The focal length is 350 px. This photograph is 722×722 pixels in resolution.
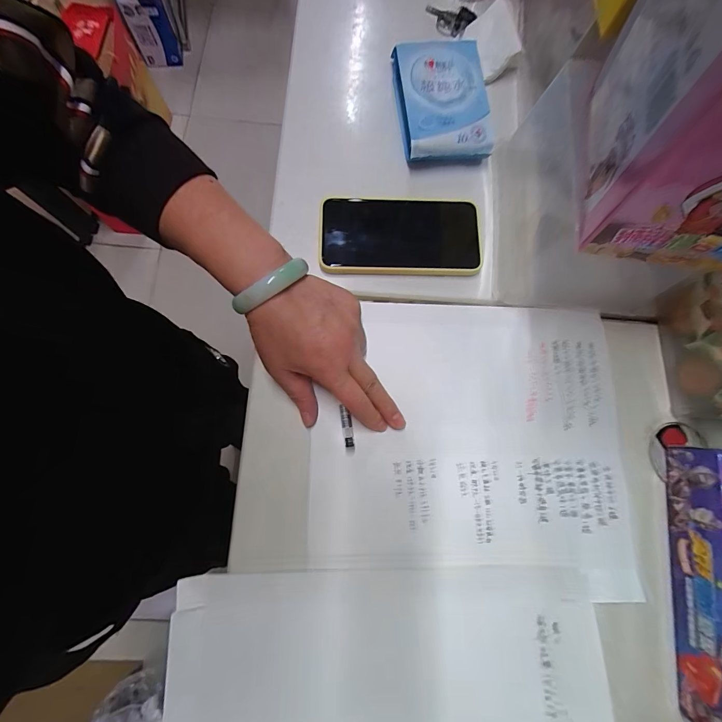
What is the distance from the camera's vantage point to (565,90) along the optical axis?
302 millimetres

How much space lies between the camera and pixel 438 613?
0.28m

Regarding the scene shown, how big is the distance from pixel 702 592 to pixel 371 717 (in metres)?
0.27

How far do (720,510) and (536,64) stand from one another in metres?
0.47

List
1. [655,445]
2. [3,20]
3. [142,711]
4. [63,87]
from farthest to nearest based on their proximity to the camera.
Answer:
[142,711] → [655,445] → [63,87] → [3,20]

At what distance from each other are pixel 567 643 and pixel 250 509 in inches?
10.72

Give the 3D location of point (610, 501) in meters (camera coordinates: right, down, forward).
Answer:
(0.219, 0.123, 0.310)

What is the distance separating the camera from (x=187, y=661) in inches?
10.77

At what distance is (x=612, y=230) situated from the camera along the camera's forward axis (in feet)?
0.71

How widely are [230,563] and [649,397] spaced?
401 mm

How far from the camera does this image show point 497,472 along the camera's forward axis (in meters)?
0.31

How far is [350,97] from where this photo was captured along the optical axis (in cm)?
38.9

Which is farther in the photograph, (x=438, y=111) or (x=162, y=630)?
(x=162, y=630)

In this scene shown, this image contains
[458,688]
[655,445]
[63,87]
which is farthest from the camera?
[655,445]

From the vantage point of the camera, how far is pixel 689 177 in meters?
0.17

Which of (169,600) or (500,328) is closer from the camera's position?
(500,328)

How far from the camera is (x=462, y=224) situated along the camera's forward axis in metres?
0.35

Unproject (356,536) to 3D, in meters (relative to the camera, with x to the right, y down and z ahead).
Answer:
(-0.004, 0.145, 0.293)

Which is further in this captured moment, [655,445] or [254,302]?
[655,445]

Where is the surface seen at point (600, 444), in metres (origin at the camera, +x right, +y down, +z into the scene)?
(0.217, 0.075, 0.320)

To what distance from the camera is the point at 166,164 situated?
0.26m

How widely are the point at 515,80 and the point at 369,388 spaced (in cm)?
39.8

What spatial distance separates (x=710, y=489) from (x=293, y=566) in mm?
335
